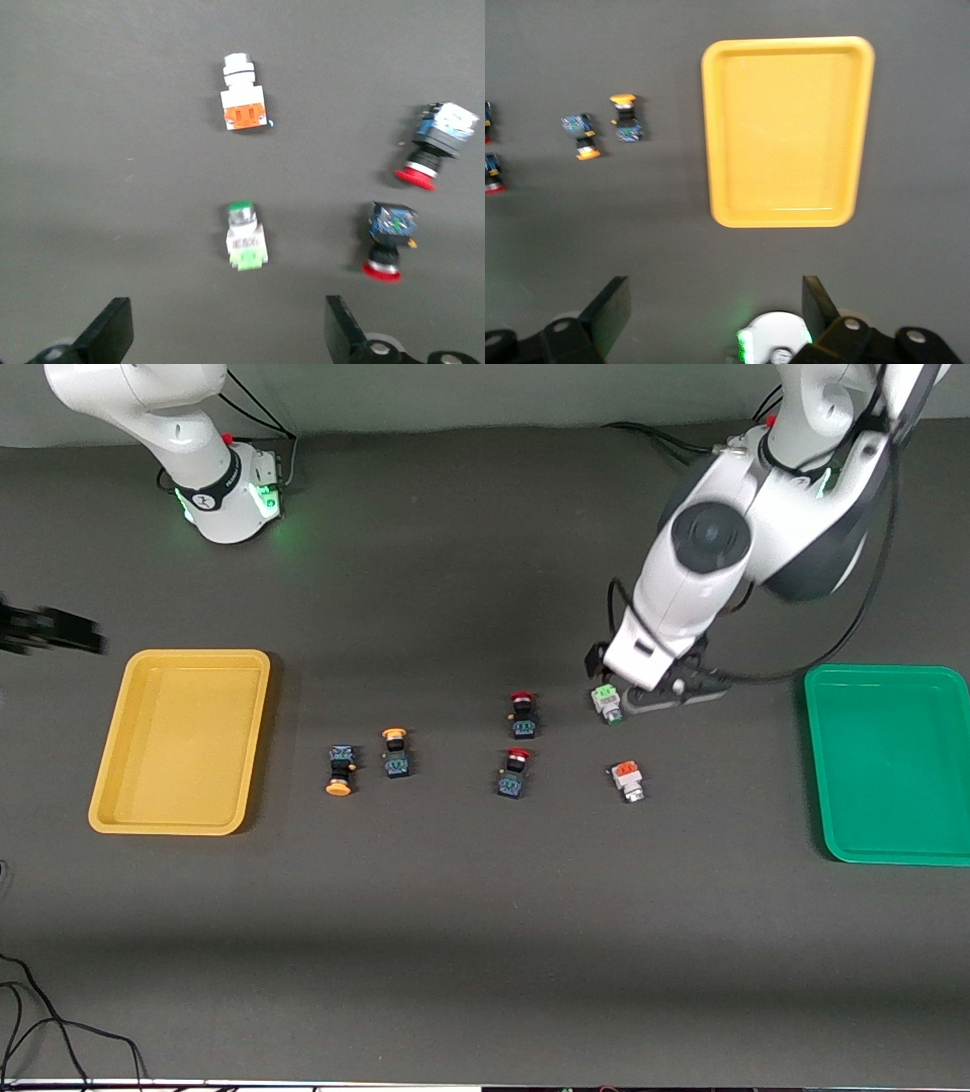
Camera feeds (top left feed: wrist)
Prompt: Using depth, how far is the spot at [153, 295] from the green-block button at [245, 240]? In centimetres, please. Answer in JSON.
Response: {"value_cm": 13.2}

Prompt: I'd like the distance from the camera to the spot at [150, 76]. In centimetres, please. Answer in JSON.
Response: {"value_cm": 31.7}

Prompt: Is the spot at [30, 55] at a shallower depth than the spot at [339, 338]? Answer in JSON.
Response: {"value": false}

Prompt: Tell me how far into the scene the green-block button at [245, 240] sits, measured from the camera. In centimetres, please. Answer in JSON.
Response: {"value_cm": 32.0}

